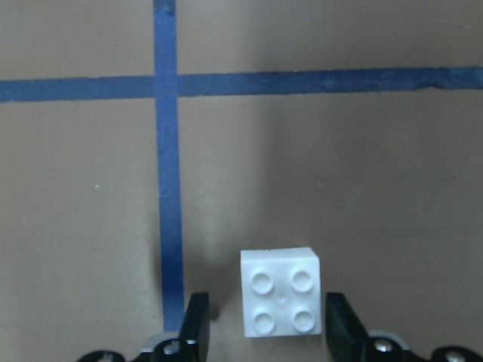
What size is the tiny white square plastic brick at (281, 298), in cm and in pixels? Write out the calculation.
Real size ≈ 3.6 cm
Endpoints: (279, 249), (283, 335)
Size in the image = √((283 − 279)² + (335 − 249)²) = 86 px
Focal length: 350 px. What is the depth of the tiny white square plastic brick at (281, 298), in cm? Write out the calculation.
Depth = focal length × real size ÷ size in the image = 350 × 3.6 ÷ 86 = 14.7 cm
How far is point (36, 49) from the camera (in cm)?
16.4
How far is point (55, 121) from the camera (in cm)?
16.5
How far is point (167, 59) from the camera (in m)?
0.163
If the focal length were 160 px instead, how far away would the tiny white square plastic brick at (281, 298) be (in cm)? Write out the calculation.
Depth = focal length × real size ÷ size in the image = 160 × 3.6 ÷ 86 = 6.7 cm
